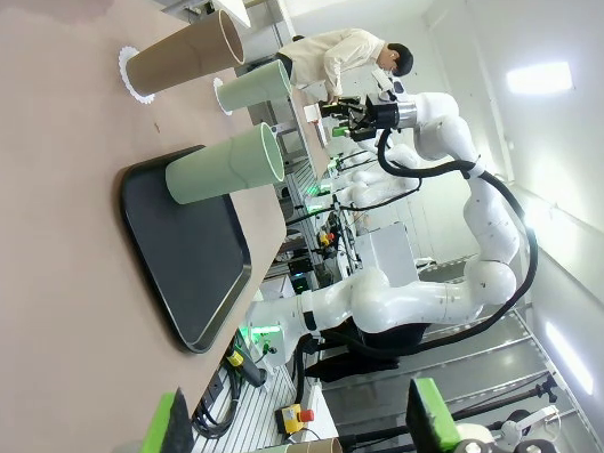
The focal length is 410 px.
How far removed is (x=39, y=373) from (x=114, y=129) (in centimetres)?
31.8

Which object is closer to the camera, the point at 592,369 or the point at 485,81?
the point at 592,369

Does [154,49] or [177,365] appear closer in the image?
[177,365]

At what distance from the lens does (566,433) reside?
9.193 ft

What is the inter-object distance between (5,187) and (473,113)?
5.059m

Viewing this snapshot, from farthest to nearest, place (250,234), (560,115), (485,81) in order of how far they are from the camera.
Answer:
(485,81)
(560,115)
(250,234)

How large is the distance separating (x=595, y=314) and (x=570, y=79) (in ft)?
6.255

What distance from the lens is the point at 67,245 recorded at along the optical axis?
0.355 metres

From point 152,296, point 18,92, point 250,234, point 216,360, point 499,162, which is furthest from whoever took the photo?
point 499,162

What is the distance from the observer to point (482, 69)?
12.546 ft

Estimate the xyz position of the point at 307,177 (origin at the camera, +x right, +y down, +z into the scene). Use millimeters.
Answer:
(39, -339, 2844)

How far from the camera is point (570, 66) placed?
237.7 centimetres

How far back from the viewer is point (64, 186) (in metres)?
0.368

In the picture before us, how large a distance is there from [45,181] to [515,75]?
12.449 feet

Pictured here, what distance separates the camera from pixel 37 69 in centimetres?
34.9

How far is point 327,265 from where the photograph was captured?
279.9 centimetres

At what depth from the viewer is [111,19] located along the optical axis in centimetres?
51.2

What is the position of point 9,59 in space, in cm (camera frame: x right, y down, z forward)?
(-28.4, -16.7, 31.0)

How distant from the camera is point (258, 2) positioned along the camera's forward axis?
3644mm

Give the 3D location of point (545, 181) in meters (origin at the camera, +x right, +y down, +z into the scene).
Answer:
(2.199, -0.427, 3.302)

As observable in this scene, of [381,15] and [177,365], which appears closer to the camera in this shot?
[177,365]

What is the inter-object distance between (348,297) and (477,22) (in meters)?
3.741

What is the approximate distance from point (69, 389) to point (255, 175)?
1.161 feet
